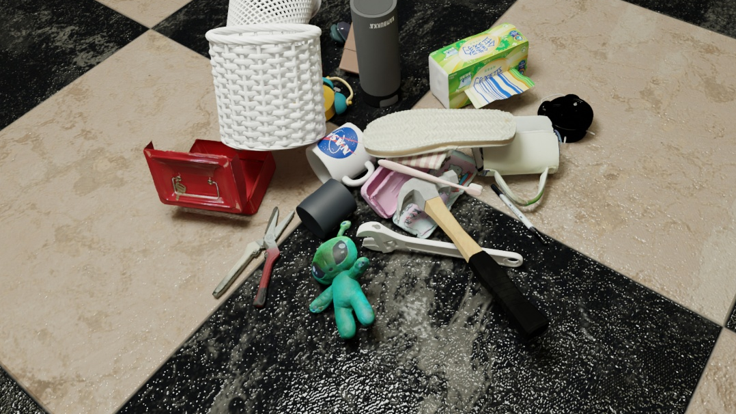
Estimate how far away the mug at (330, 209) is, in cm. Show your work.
Endpoints: (306, 227), (346, 187)
Actual span ≈ 9.8 cm
Span in the image = √((346 - 306)² + (227 - 187)²) = 57 px
Focal length ≈ 630 px
Distance from the camera = focal length · actual span / span in the image = 630 · 9.8 / 57 = 108.3 cm
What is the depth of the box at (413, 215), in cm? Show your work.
Endpoints: (463, 151), (403, 230)
Actual span ≈ 17.6 cm
Span in the image = √((463 - 403)² + (230 - 151)²) = 99 px
Distance from the camera = focal length · actual span / span in the image = 630 · 17.6 / 99 = 112.0 cm
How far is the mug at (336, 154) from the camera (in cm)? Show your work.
Endpoints: (330, 132), (361, 185)
Actual span ≈ 11.1 cm
Span in the image = √((361 - 330)² + (185 - 132)²) = 61 px
Distance from the camera = focal length · actual span / span in the image = 630 · 11.1 / 61 = 114.6 cm
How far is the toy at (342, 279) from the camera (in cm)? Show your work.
Endpoints: (340, 223), (351, 337)
Actual span ≈ 18.1 cm
Span in the image = √((351 - 340)² + (337 - 223)²) = 115 px
Distance from the camera = focal length · actual span / span in the image = 630 · 18.1 / 115 = 99.2 cm
